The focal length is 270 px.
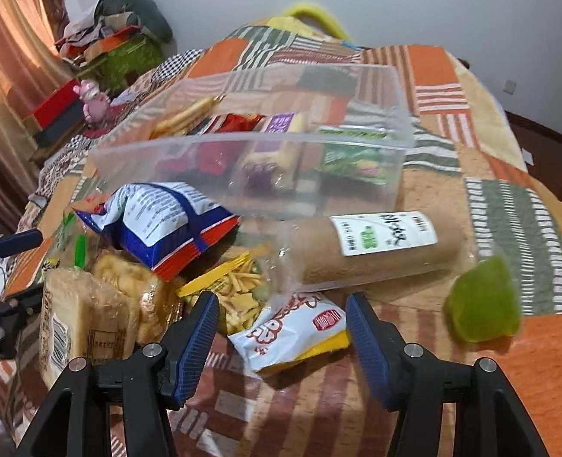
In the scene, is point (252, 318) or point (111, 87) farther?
point (111, 87)

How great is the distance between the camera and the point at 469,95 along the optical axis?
1.201ft

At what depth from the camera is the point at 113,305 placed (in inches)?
4.31

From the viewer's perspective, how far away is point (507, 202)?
163 mm

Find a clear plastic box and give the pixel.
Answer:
(246, 146)

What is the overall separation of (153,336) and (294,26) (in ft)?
2.801

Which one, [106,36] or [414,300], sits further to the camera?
[106,36]

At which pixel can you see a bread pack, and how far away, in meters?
[73, 319], 0.089 meters

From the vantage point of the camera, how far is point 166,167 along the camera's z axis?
18.0 cm

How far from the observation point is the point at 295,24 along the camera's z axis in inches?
25.33

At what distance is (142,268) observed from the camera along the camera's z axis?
5.46 inches

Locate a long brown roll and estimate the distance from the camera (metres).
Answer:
(375, 245), 0.127 metres

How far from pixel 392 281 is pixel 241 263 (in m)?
0.091

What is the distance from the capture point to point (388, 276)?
0.133m

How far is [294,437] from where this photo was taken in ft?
0.318

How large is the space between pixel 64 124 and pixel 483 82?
2.175m

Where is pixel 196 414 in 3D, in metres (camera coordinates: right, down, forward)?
(-0.043, 0.095, 0.107)

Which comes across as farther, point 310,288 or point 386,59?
point 386,59

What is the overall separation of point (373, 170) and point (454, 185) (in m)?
0.112

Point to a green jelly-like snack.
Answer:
[483, 302]

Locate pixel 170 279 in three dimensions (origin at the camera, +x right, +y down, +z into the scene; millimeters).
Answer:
(-61, 28, 137)
